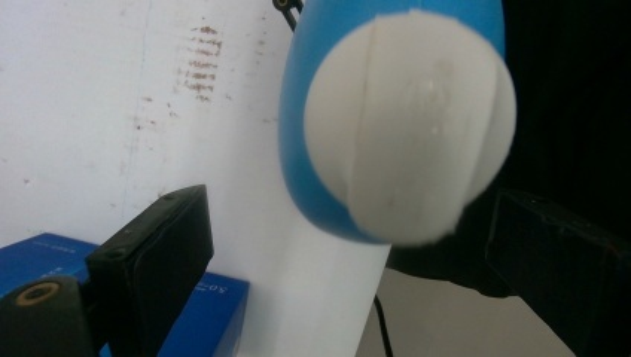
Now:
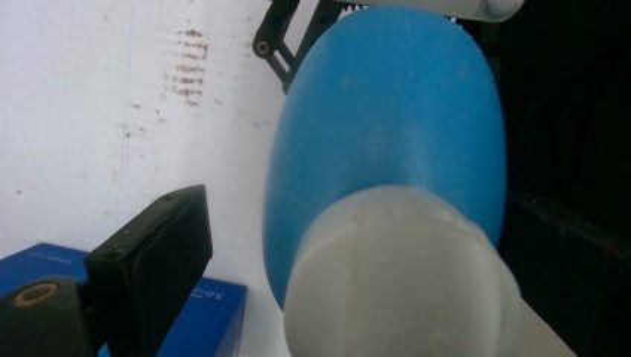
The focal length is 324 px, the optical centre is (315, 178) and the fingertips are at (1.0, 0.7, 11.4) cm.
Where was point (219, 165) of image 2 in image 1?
[227, 161]
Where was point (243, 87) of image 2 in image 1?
[254, 84]
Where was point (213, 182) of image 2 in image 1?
[220, 177]
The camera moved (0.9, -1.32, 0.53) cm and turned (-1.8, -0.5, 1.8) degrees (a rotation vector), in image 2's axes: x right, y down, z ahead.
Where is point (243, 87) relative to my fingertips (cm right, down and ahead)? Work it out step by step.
In image 1: (254, 84)
Lens distortion: small
Corrected for the turn = (254, 84) rotated by (1.8, 0.5, -1.8) degrees = (253, 75)
Shift in y = 75 − 87 = -12 px
Pixels from centre = 75 − 178 = -103 px
Depth = (focal length × move down − pixels from centre × move ahead) ÷ shift = (324 × (-1.32) − (-103) × 0.53) ÷ (-12) = (-427.68 − (-54.59)) ÷ (-12) = -373.09 ÷ (-12) = 31.1 cm
Right of the camera ≈ -7.0 cm
Down from the camera ≈ -8.9 cm
Offset = (right, down, depth) − fingertips = (-7.0, -8.9, 31.1) − (1.0, 0.7, 11.4) = (-8.0, -9.6, 19.7) cm
If I closed now, would that point be between the fingertips? no
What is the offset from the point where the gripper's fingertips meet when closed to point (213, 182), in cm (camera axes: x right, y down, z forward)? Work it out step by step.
In image 1: (220, 177)
Lens distortion: small
Corrected for the turn = (220, 177) rotated by (1.8, 0.5, -1.8) degrees = (223, 170)
Shift in y = 170 − 182 = -12 px
Pixels from centre = 170 − 178 = -8 px
Depth = (focal length × move down − pixels from centre × move ahead) ÷ shift = (324 × (-1.32) − (-8) × 0.53) ÷ (-12) = (-427.68 − (-4.24)) ÷ (-12) = -423.44 ÷ (-12) = 35.3 cm
Right of the camera = (x − centre x) × depth ÷ focal length = (213 − 315) × 35.3 ÷ 324 = -11.1 cm
Down from the camera = (y − centre y) × depth ÷ focal length = (182 − 178) × 35.3 ÷ 324 = 0.4 cm
Offset = (right, down, depth) − fingertips = (-11.1, 0.4, 35.3) − (1.0, 0.7, 11.4) = (-12.1, -0.3, 23.9) cm
If I closed now, would that point be between the fingertips? no
